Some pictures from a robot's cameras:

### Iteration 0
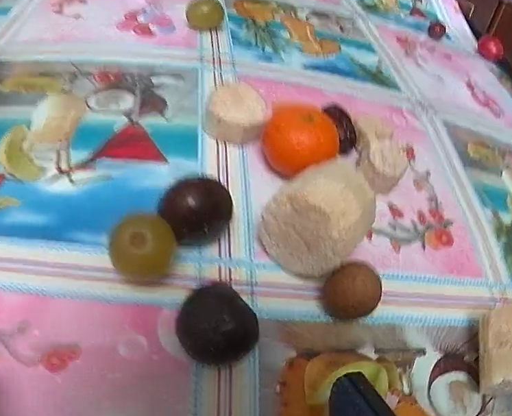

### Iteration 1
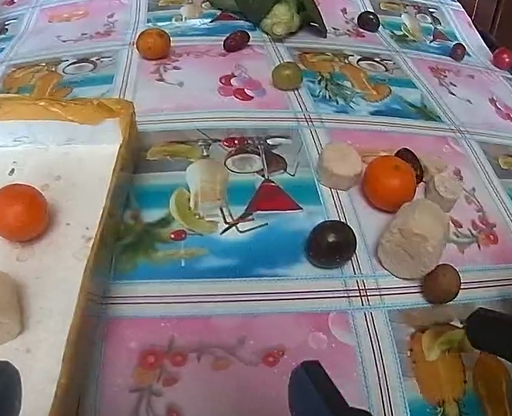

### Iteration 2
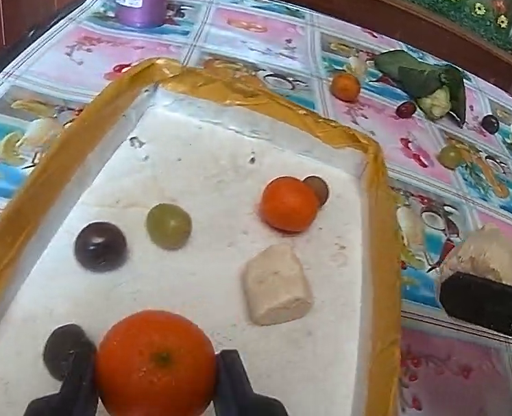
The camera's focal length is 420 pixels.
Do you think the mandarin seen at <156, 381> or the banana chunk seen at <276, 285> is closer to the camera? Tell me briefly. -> Looks like the mandarin.
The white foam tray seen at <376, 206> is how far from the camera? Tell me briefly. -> Maybe 28 centimetres.
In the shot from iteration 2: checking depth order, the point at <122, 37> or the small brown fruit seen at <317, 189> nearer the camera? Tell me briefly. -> The small brown fruit seen at <317, 189> is closest.
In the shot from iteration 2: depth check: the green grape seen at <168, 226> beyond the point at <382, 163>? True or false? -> False
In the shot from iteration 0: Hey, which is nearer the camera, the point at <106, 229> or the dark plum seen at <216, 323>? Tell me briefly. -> The dark plum seen at <216, 323>, I think.
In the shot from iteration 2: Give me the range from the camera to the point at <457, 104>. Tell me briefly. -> Roughly 49 centimetres from the viewpoint.
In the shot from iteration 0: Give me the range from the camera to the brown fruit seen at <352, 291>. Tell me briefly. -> Looks like 14 centimetres.
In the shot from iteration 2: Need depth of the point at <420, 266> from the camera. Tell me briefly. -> 29 centimetres from the camera.
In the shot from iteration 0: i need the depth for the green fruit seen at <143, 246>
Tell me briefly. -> About 13 centimetres.
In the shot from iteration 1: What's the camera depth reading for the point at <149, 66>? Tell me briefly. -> About 37 centimetres.
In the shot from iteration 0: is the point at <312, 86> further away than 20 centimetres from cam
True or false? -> True
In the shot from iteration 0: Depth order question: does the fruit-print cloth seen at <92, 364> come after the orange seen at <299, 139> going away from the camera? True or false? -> False
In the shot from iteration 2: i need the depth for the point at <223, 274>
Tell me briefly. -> I'd estimate 23 centimetres.
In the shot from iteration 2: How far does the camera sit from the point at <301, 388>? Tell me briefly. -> Looks like 19 centimetres.
